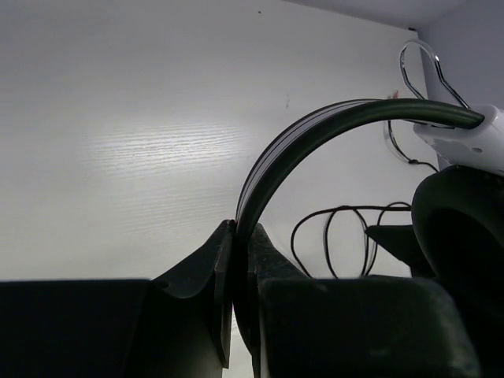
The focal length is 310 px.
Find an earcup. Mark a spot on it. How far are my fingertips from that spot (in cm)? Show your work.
Where the fingertips would meet: at (242, 227), depth ≈ 14.9 cm
Earcup: at (457, 206), depth ≈ 14.4 cm
Ahead = object depth − fingertip depth = 14.4 − 14.9 = -0.5 cm
Right of the fingertips ≈ 10.2 cm
Down from the fingertips ≈ -1.0 cm
Total distance = √(ahead² + right² + down²) = √((-0.5)² + 10.2² + (-1.0)²) = 10.3 cm
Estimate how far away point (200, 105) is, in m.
0.447
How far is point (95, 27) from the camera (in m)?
0.380
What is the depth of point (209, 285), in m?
0.072
